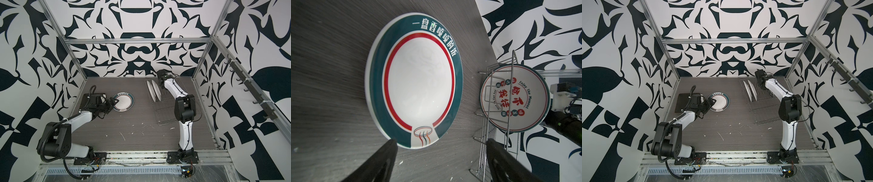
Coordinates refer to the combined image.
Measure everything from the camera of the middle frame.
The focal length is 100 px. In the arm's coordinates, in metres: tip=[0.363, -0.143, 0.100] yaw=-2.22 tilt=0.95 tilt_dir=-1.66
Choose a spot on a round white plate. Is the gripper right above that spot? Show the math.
Round white plate: at (417, 82)
Where the gripper would land: (398, 125)
Gap right in the picture ≈ 0.037 m
Gap up in the picture ≈ 0.058 m
Picture right, in the arm's axes = (cos(yaw), sin(yaw)) = (cos(-2.22), sin(-2.22)) = (-0.605, -0.797)
Picture up, in the arm's axes = (-sin(yaw), cos(yaw)) = (0.797, -0.605)
Move = gap right · picture right + gap up · picture up = 0.037 · (-0.605, -0.797) + 0.058 · (0.797, -0.605) = (0.024, -0.065) m
Target = tip + move = (0.363, -0.143) + (0.024, -0.065) = (0.387, -0.208) m
Length of the move = √(0.024² + (-0.065)²) = 0.069 m
Lined up (within 0.02 m)? 0.069 ≥ 0.02, so no
